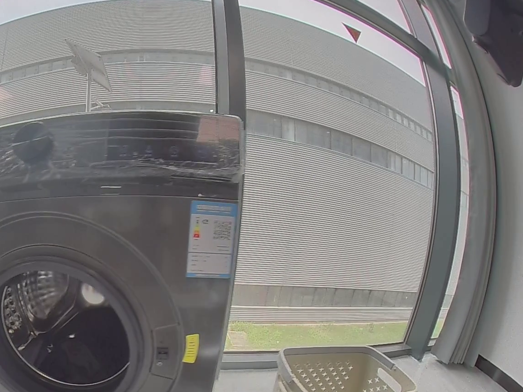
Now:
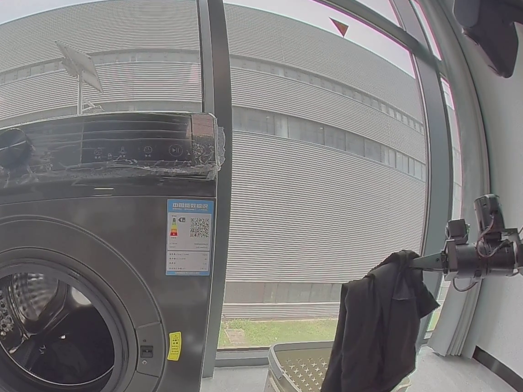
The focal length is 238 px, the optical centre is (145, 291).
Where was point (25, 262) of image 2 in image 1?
[41, 260]
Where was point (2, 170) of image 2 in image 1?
[22, 164]
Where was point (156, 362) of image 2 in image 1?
[171, 364]
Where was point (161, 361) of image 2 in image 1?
[176, 363]
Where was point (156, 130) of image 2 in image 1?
[182, 130]
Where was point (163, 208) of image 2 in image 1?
[187, 209]
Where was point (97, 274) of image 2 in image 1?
[116, 273]
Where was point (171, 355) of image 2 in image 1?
[187, 357]
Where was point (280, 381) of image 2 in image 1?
[289, 385]
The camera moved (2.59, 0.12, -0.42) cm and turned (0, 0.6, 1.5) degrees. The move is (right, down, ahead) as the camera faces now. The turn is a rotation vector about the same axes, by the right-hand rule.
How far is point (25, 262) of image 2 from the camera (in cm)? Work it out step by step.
Same point in image 1: (41, 260)
Lens distortion: too large to triangulate
Depth ≈ 35.8 cm
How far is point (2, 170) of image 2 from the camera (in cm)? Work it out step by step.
Same point in image 1: (22, 164)
Lens distortion: too large to triangulate
Depth ≈ 29.8 cm
